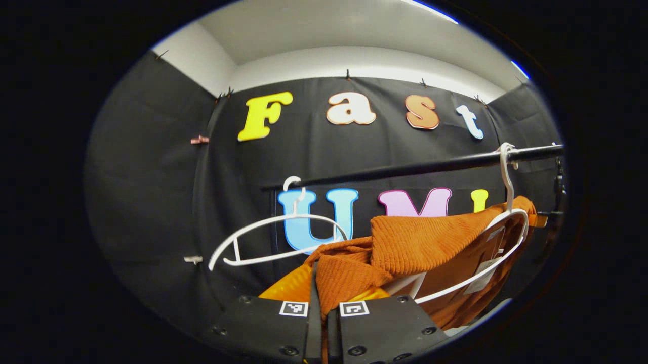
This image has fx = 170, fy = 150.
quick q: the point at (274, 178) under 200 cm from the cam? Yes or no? Yes
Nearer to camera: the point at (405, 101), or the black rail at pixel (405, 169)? The black rail at pixel (405, 169) is closer to the camera.
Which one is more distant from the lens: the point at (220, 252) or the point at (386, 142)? The point at (386, 142) is deeper.
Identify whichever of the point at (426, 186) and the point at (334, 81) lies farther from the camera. It would be the point at (334, 81).
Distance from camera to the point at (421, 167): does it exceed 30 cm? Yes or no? No
